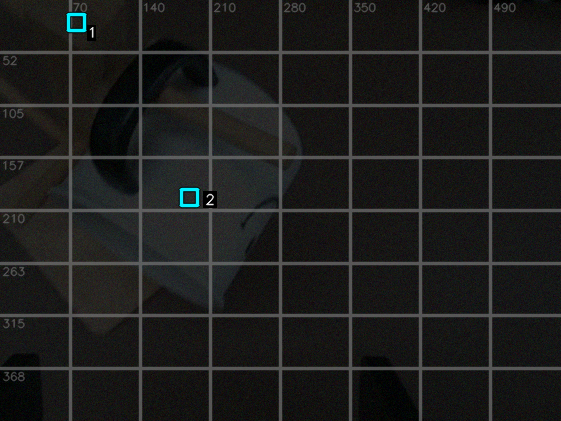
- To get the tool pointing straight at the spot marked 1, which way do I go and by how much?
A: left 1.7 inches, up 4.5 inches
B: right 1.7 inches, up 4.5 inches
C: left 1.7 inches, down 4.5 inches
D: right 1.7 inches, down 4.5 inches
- A
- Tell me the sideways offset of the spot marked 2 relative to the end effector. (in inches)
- left 0.3 inches
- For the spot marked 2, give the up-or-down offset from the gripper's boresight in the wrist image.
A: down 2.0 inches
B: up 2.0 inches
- B
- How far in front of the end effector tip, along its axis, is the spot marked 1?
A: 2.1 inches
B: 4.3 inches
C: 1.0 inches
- C
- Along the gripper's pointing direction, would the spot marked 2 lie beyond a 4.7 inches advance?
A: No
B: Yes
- A
